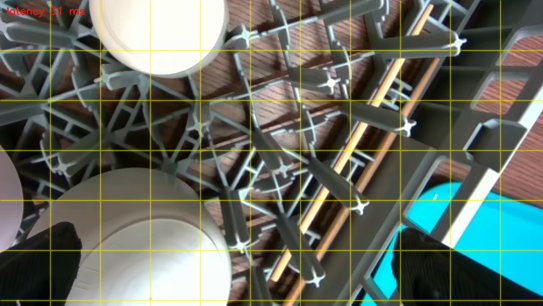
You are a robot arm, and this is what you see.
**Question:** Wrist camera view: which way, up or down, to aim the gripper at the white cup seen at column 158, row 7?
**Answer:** Up

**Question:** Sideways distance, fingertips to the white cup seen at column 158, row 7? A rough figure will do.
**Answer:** Left by 32 millimetres

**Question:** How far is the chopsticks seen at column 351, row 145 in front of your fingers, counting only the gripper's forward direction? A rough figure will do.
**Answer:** About 153 millimetres

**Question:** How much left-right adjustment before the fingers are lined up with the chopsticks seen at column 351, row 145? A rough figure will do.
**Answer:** Right by 89 millimetres

